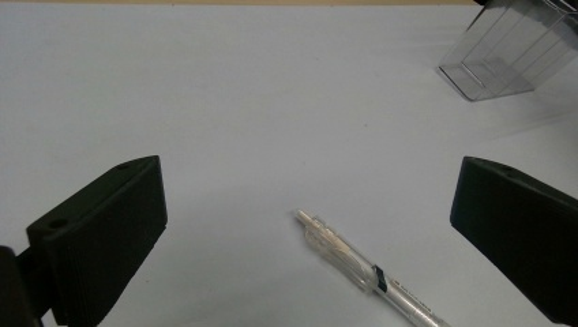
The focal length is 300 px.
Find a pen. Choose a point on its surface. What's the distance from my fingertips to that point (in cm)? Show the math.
Where the fingertips would meet: at (315, 168), depth ~ 11.2 cm
Pen: at (327, 243), depth ~ 17.6 cm
Forward = object depth - fingertip depth = 17.6 - 11.2 = 6.4 cm
Right of the fingertips ~ 1.3 cm
Down from the fingertips ~ 4.5 cm
Total distance = sqrt(forward**2 + right**2 + down**2) = sqrt(6.4**2 + 1.3**2 + 4.5**2) = 7.9 cm
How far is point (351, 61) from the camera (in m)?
0.312
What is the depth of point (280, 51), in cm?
29.7
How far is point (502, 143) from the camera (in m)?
0.280
